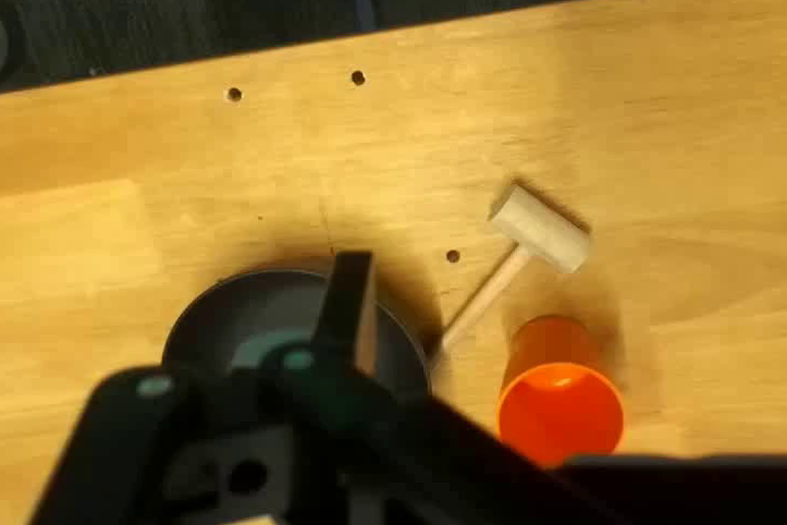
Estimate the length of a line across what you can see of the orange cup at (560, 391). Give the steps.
Real span ≈ 7.8 cm
Endpoints: (501, 391), (617, 391)
Apparent span = 617 - 501 = 116 px
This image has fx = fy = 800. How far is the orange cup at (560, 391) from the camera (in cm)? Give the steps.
Distance = focal length · real span / apparent span = 800 · 7.8 / 116 = 53.8 cm
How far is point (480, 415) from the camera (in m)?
0.57
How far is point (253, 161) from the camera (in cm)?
52.3
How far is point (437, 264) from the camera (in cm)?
53.6
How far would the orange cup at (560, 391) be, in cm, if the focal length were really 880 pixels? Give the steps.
Distance = focal length · real span / apparent span = 880 · 7.8 / 116 = 59.2 cm
